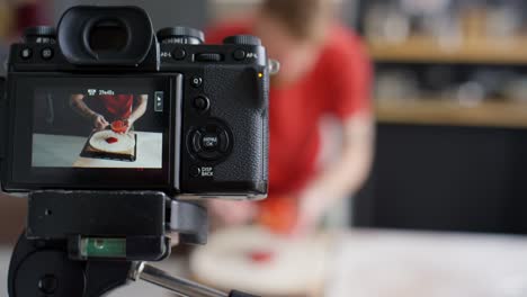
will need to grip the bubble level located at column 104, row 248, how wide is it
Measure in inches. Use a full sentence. The bubble level located at column 104, row 248 is roughly 0.3 inches across.
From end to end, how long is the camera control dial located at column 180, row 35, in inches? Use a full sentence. Lengthwise, the camera control dial located at column 180, row 35 comes in at around 0.9 inches.
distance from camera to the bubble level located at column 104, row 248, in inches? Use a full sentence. The z-distance from the camera to the bubble level located at column 104, row 248 is 21.5 inches.
